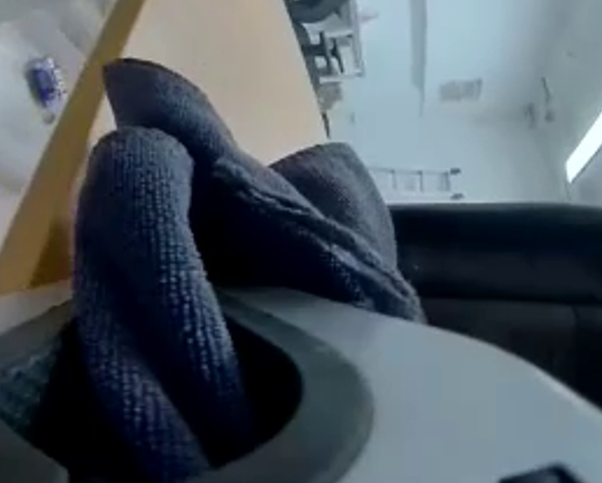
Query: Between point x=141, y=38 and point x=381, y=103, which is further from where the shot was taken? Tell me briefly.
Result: Point x=381, y=103 is the more distant one.
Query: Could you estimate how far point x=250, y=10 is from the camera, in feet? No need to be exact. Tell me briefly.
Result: The depth is 1 foot.
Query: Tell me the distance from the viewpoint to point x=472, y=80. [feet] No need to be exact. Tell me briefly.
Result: Estimated at 15 feet.
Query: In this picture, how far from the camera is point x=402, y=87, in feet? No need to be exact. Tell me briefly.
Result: It's about 15 feet away.
